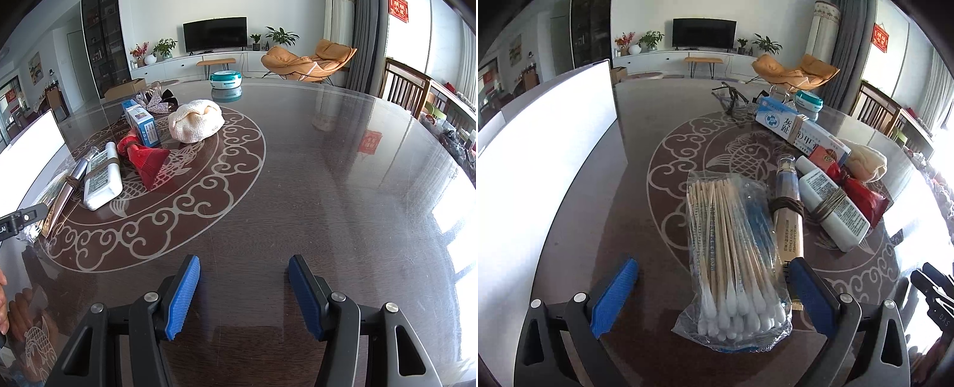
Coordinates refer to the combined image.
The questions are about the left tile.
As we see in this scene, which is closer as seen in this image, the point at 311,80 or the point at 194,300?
the point at 194,300

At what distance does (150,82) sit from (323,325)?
3248 mm

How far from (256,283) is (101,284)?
0.399 ft

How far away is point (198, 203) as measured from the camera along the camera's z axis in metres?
0.17

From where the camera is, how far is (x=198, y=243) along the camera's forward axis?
13.8 centimetres

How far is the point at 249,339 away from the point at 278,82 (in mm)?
512

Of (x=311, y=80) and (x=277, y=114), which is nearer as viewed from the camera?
(x=277, y=114)

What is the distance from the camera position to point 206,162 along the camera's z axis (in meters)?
0.20

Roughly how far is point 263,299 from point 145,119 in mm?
230

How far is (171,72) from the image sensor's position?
2311 mm

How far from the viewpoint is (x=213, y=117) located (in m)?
0.20

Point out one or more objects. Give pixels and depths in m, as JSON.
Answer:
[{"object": "white bottle", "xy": [103, 179], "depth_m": 0.171}, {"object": "teal round box", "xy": [226, 80], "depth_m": 0.377}]

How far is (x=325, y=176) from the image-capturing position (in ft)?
0.60

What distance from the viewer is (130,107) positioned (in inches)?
9.83

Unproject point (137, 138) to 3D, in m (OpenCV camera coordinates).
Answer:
(-0.128, -0.073, 0.218)

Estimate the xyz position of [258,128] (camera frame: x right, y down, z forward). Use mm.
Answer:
(28, -89, 255)

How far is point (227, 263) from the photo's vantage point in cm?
12.7

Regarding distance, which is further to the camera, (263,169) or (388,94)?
(388,94)
